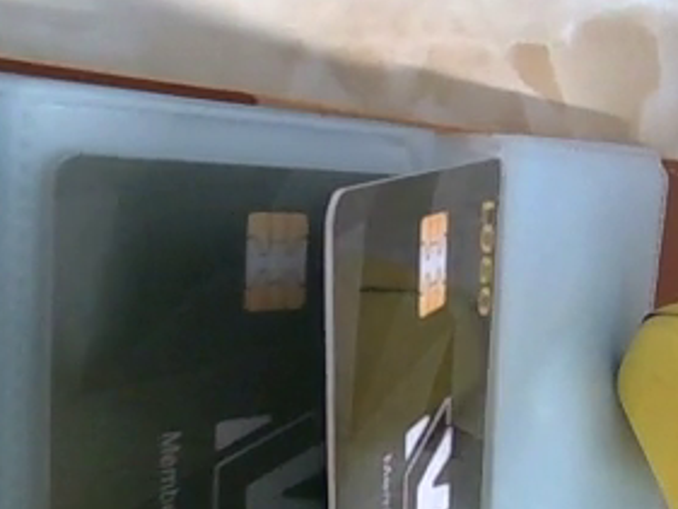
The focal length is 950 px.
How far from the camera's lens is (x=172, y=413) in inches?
3.93

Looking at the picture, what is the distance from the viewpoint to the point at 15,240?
90mm

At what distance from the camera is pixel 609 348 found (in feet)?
0.515

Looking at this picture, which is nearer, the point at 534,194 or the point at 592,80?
the point at 534,194

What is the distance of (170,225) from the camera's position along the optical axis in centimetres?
9.9

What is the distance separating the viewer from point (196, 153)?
0.329 feet

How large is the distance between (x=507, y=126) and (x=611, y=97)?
27 millimetres

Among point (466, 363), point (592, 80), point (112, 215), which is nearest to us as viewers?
point (112, 215)

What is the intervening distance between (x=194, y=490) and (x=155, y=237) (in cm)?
2.8

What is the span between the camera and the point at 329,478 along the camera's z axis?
10.7cm

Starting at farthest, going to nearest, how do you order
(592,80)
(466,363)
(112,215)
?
(592,80) → (466,363) → (112,215)

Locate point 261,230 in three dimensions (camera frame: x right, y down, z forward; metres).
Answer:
(-0.009, -0.003, 0.105)

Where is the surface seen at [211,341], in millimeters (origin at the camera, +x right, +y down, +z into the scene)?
(-14, 9, 102)

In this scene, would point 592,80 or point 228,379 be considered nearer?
point 228,379

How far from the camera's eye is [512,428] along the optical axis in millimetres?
140

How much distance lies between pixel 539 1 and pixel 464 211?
0.151ft

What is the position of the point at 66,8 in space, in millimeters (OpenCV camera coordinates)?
(-30, -27, 106)

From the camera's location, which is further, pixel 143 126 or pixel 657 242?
pixel 657 242

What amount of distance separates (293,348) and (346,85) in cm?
4.1

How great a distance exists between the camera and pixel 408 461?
12.0 cm

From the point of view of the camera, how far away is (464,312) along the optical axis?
5.08 inches

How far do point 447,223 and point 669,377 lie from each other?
0.160 feet

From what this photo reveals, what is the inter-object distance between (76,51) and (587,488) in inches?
4.12
